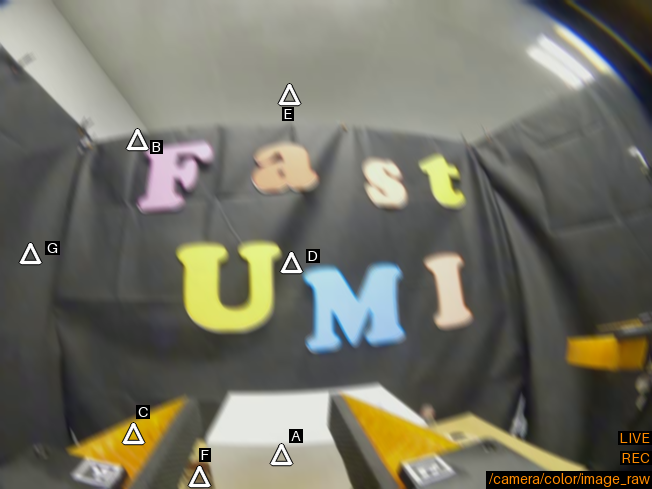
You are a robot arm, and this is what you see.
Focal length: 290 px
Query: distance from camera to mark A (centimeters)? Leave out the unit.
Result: 40
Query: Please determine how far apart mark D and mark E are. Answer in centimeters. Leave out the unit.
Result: 198
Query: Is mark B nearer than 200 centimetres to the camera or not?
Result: yes
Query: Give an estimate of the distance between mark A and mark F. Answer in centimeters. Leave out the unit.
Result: 27
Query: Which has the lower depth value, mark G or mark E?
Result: mark G
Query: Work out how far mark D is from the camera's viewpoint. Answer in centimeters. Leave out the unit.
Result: 100
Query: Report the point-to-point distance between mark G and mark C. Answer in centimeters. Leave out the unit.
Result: 101
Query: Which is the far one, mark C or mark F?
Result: mark F
